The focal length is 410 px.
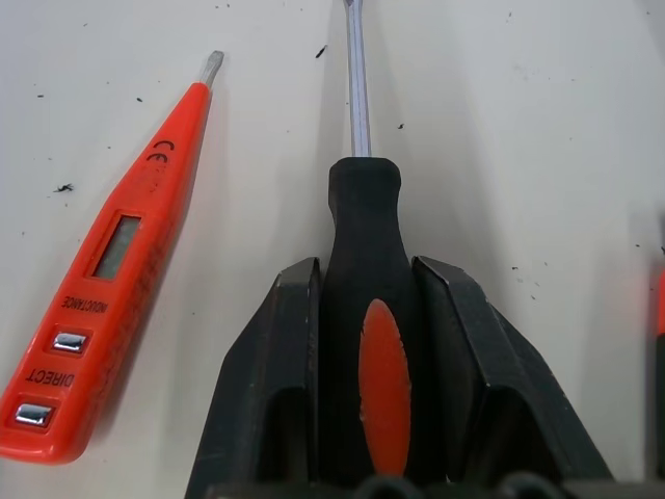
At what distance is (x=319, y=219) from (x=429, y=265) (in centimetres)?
3.4

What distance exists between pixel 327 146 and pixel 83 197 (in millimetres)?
68

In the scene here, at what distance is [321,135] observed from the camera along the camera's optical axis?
0.394 feet

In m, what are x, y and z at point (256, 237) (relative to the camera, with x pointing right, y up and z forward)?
(-0.020, 0.004, 0.106)

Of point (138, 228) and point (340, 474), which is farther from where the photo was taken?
point (138, 228)

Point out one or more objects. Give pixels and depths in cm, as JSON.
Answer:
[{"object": "screwdriver", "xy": [360, 103], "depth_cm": 12.1}, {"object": "tester pen", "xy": [99, 271], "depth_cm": 8.9}]

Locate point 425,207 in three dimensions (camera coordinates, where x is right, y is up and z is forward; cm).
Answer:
(2.5, 1.2, 11.3)

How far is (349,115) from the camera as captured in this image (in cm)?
12.3

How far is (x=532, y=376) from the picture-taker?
6.3cm

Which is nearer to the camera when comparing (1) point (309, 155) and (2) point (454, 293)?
(2) point (454, 293)

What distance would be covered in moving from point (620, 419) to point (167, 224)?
11.3cm

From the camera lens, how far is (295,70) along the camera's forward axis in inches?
5.15

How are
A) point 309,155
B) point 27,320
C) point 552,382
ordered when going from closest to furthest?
point 552,382, point 27,320, point 309,155

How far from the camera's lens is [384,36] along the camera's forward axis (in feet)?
0.460

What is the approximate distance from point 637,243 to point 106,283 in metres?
0.132

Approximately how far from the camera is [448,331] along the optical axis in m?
0.072

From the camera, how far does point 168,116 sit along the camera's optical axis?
0.376 ft

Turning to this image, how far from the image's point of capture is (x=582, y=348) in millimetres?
96
